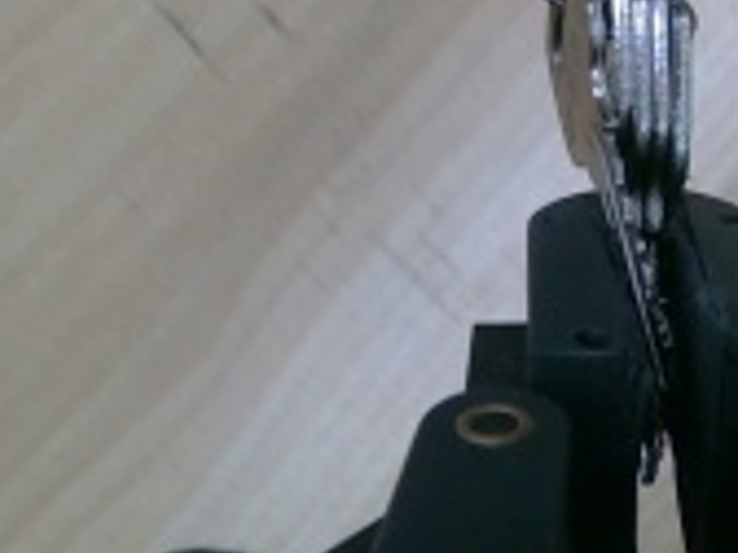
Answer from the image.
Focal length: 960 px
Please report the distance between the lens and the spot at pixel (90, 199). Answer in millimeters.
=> 281 mm
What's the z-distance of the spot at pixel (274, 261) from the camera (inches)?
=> 10.3 in
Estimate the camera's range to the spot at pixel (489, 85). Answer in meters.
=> 0.242 m
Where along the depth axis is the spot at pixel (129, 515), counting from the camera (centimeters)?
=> 27.3 cm
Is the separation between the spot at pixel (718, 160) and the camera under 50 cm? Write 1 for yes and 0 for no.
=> 1
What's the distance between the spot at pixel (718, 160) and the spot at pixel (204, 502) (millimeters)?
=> 160 mm
